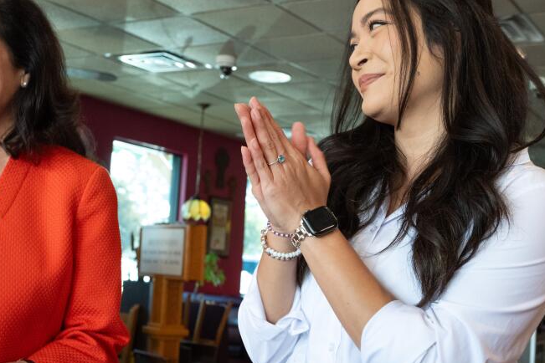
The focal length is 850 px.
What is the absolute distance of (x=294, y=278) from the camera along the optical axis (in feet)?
4.09

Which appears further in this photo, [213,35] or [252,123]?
[213,35]

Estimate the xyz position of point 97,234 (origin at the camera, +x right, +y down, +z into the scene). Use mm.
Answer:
(-338, 102, 1616)

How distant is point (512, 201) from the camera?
1.12 metres

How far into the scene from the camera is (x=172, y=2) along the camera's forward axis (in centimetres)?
584

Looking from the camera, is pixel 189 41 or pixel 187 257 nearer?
pixel 187 257

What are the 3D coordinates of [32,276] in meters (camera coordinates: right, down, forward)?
(-0.43, 0.17, 1.51)

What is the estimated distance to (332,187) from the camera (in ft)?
4.33

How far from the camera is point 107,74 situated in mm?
8193

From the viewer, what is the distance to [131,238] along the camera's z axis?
29.3 feet

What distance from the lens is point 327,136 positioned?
146 centimetres

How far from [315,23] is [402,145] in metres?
4.96

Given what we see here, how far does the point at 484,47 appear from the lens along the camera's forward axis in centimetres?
123

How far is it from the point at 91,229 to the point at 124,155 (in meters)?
8.70

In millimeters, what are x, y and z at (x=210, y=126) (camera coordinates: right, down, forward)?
(-819, -721, 11160)

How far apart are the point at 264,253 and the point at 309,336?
0.47 ft

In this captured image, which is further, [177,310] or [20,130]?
[177,310]

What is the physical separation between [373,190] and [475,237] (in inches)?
9.3

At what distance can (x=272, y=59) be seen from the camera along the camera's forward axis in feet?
23.9

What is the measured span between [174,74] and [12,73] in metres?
6.42

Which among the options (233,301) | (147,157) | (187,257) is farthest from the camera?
(147,157)

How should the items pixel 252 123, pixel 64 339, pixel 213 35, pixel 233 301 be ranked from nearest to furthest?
1. pixel 252 123
2. pixel 64 339
3. pixel 213 35
4. pixel 233 301

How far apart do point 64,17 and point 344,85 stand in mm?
5233
